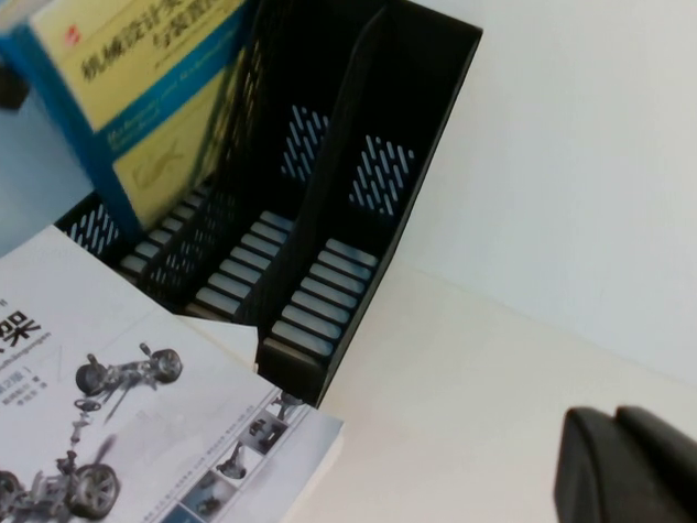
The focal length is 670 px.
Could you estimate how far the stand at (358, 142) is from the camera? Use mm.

The depth of the stand at (358, 142) is 657 millimeters.

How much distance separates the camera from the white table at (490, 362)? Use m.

The distance between the lens and the white table at (490, 362) is 0.659 meters.

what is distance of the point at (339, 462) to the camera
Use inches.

The depth of the point at (339, 462) is 21.4 inches.

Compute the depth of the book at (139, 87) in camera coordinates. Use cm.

The distance from the camera to the book at (139, 87) is 53.0 centimeters.

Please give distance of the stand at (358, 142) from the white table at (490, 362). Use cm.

The vector from the stand at (358, 142) to the white table at (490, 362) has a length of 25.3 centimeters.

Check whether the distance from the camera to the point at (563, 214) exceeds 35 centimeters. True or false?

True.

